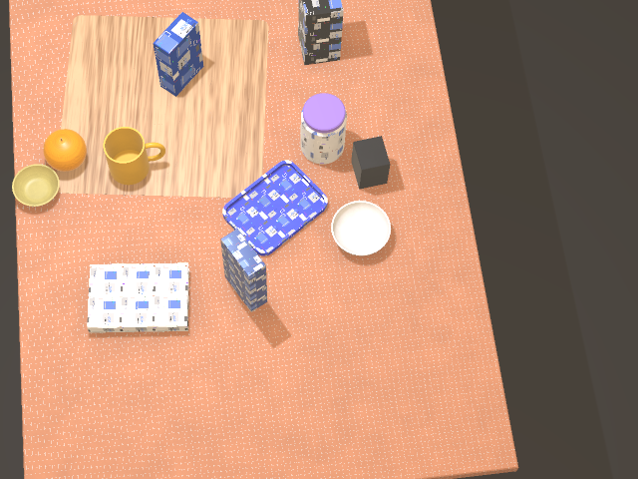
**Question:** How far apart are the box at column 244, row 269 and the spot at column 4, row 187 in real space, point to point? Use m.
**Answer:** Roughly 1.35 m.

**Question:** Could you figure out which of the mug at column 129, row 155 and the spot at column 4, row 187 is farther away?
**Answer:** The spot at column 4, row 187.

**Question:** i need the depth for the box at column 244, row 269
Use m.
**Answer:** Roughly 2.23 m.

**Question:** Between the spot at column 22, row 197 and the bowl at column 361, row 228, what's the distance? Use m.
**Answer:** Roughly 0.66 m.

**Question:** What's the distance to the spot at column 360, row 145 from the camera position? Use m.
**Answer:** Roughly 2.45 m.

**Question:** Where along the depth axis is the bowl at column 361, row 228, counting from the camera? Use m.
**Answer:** Roughly 2.46 m.

